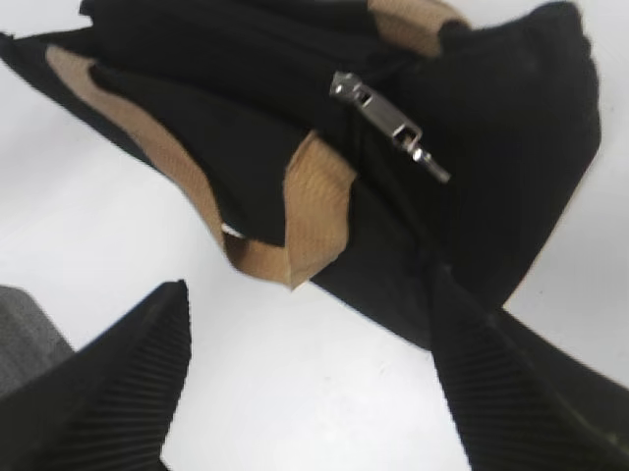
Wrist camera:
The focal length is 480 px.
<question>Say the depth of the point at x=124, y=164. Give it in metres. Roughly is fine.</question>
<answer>About 0.44 metres.</answer>
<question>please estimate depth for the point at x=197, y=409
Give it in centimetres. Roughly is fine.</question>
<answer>The depth is 38 centimetres.</answer>
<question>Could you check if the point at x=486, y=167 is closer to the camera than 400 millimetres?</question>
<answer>Yes</answer>
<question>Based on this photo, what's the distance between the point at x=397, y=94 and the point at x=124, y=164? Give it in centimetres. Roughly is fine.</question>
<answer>Estimated: 26 centimetres.</answer>
